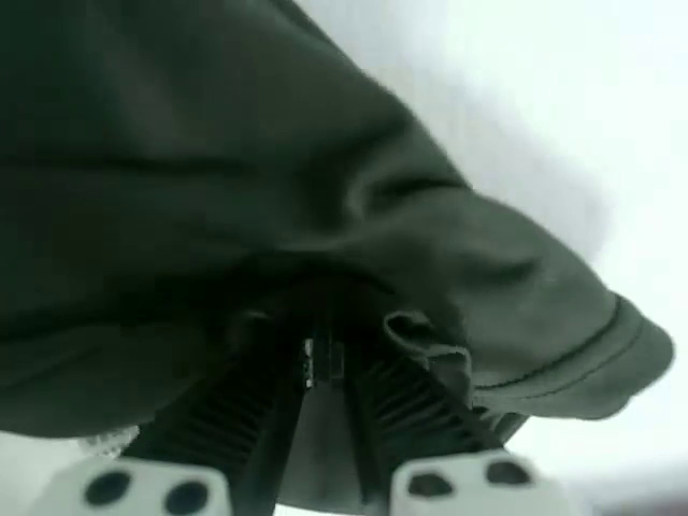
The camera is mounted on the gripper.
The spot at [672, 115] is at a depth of 129 mm.
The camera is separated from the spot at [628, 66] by 124 mm.
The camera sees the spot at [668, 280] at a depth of 151 mm.
